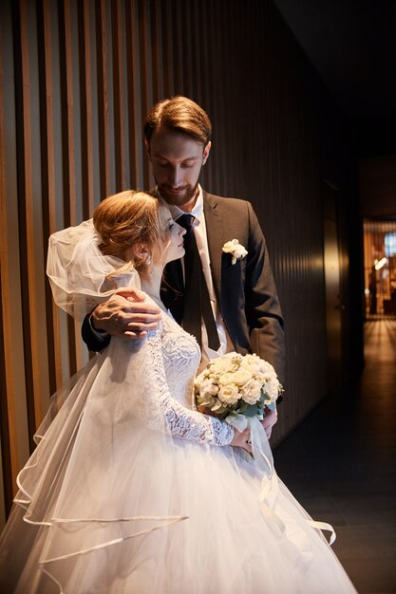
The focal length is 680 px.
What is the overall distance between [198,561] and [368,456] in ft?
12.9

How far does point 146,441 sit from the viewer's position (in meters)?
1.93

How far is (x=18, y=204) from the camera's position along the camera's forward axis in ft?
8.45

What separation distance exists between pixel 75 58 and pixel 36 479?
181cm

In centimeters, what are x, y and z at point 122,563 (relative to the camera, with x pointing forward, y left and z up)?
(181, 20, -70)

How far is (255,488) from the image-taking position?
2.13m

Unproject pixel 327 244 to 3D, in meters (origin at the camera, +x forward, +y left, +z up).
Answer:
(8.77, -1.65, 0.68)

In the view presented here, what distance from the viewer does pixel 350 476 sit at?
5000 millimetres

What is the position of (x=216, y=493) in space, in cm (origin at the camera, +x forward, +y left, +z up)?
(199, -6, -57)

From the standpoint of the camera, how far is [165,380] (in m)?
1.98

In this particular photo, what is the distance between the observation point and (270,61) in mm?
6055

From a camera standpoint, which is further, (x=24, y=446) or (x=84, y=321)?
(x=24, y=446)

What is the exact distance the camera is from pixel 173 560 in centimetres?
184

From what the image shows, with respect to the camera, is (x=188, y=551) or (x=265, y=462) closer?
(x=188, y=551)

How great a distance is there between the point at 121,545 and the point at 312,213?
20.6 feet

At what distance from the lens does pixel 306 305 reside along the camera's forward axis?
7.19m

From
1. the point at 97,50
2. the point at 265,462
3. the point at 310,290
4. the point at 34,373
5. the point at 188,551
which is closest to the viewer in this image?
the point at 188,551

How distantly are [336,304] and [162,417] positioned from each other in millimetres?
7645

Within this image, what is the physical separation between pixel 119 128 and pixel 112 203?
3.97ft

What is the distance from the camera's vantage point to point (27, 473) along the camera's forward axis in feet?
6.79

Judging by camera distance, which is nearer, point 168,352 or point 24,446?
point 168,352

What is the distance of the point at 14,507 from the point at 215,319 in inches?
35.8

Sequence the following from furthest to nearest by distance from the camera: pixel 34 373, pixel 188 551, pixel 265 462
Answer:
pixel 34 373, pixel 265 462, pixel 188 551
